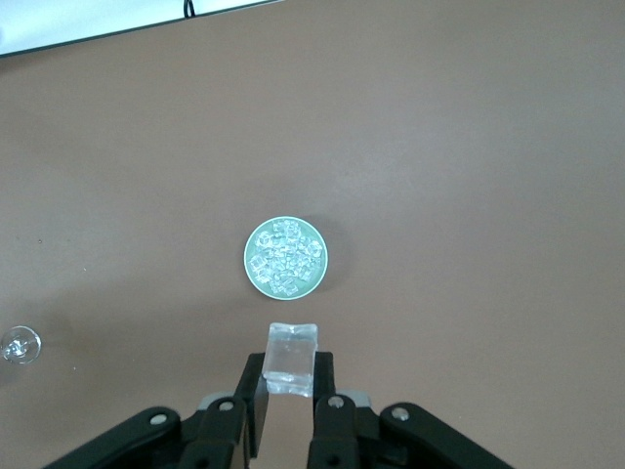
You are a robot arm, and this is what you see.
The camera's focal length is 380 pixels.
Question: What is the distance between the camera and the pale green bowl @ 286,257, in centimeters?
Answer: 62.7 cm.

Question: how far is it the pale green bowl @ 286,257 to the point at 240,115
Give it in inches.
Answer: 10.1 in.

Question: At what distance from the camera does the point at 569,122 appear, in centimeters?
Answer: 64.0 cm.

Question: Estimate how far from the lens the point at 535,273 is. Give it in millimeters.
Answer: 650 mm.

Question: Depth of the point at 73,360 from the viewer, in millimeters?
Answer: 672 mm.

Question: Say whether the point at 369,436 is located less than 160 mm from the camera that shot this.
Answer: Yes.

